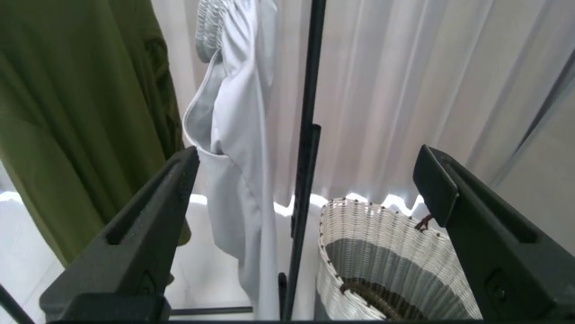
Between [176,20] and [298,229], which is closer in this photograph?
[298,229]

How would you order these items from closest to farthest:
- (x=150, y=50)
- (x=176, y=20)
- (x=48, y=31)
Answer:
(x=48, y=31) → (x=150, y=50) → (x=176, y=20)

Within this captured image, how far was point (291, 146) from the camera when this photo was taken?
4.250 ft

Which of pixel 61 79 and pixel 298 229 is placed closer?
pixel 61 79

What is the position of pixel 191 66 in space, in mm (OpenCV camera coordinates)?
(-339, -346, 1048)

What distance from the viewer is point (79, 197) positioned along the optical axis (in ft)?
1.394

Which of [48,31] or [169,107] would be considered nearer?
[48,31]

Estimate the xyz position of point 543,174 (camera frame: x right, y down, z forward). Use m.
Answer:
(1.043, 0.052, 1.146)

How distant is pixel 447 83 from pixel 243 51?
118.3 centimetres

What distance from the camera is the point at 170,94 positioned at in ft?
1.954

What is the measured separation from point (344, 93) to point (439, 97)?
0.418m

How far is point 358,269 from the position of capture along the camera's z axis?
37.41 inches

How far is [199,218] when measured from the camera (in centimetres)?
131.2

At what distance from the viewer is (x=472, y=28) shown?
106.5 centimetres

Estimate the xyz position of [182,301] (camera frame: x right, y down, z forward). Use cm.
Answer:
(-35.6, 48.8, 99.6)

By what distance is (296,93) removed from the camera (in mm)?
1154

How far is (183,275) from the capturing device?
107.9cm

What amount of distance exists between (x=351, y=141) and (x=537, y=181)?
766 mm

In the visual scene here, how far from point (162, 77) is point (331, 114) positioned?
810 mm

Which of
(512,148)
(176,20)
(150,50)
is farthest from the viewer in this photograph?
(512,148)

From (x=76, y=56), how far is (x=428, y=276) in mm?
928

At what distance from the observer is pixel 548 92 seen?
1.221 meters

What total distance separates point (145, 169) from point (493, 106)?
1.413 meters
